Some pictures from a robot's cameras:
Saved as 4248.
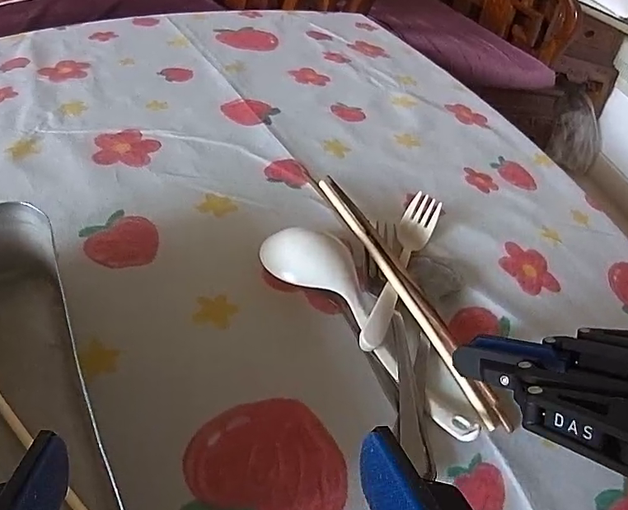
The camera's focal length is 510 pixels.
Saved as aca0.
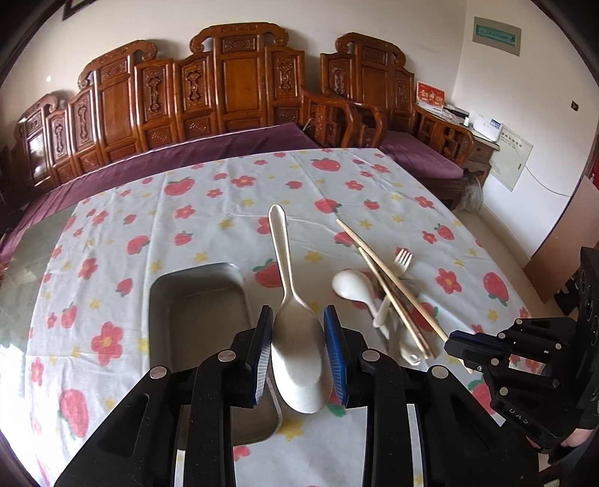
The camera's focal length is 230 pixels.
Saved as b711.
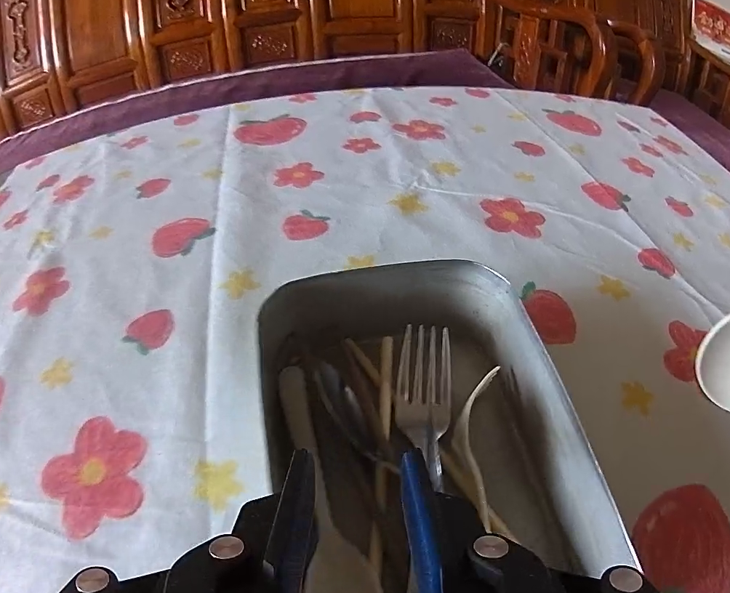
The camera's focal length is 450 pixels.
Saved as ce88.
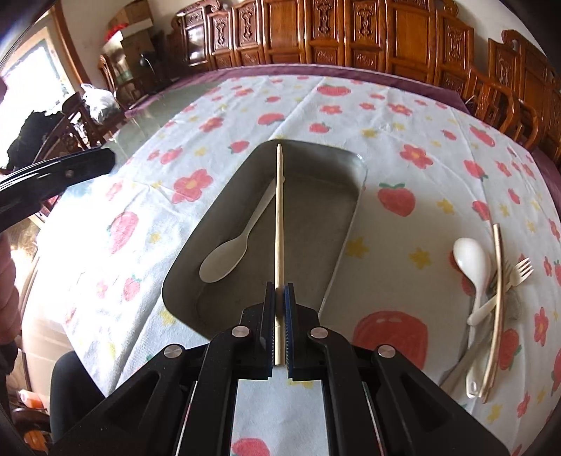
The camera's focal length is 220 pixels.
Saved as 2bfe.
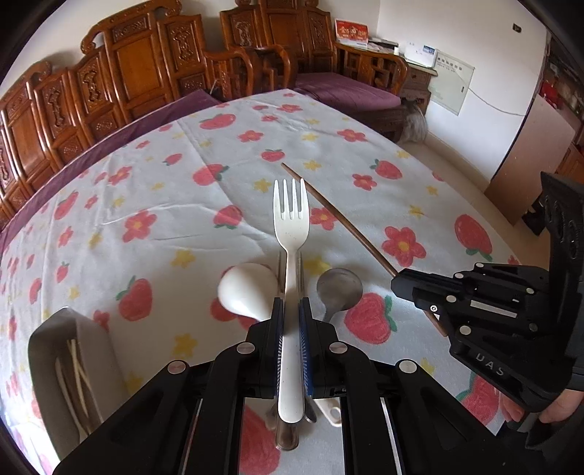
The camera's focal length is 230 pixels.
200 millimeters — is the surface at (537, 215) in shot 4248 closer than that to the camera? no
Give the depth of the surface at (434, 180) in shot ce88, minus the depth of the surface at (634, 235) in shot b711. -102 millimeters
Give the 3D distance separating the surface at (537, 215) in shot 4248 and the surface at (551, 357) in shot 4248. 229 millimeters
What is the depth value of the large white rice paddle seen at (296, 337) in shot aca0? 111 millimeters
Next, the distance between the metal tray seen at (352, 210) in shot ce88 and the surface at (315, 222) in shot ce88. 43 millimeters
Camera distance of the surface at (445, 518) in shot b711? 84 millimeters
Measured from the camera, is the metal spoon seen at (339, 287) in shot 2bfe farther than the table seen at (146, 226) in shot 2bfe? no
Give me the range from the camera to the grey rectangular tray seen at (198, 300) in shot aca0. 288 millimeters
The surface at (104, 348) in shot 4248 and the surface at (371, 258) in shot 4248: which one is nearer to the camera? the surface at (104, 348) in shot 4248
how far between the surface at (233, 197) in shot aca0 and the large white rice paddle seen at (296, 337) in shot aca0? 402 millimeters
